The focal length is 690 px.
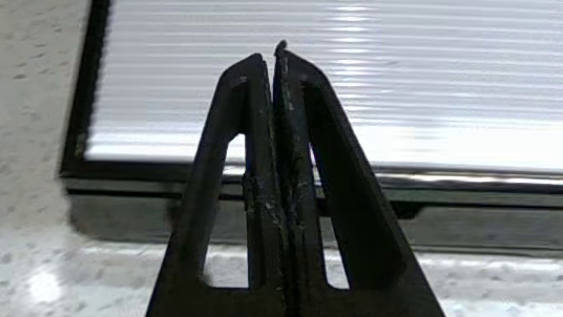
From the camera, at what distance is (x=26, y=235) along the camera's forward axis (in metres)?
0.294

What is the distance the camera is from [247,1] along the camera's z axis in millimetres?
277

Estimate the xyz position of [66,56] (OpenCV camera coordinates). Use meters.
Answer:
(-0.111, -0.052, 0.339)

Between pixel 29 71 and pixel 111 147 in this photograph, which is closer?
pixel 111 147

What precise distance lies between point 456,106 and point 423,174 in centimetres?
3.2

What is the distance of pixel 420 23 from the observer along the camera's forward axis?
0.275 metres

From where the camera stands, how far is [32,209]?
0.300 metres

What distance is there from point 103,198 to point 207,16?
85 mm

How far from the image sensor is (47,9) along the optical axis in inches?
13.86

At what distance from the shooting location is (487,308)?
294mm

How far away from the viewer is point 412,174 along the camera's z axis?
24.4 centimetres

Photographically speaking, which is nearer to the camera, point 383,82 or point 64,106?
point 383,82

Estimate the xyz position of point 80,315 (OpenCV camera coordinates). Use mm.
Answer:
(-84, 65, 280)

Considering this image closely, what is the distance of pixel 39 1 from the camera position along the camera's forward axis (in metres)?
0.354

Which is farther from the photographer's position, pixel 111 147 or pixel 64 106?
pixel 64 106

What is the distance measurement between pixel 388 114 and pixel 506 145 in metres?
0.042

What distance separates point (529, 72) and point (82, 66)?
0.171 meters

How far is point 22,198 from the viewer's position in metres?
0.302

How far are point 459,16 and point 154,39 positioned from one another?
12.2cm

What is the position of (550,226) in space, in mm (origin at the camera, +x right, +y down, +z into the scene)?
(101, 25, 271)

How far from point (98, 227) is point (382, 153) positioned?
0.119 metres
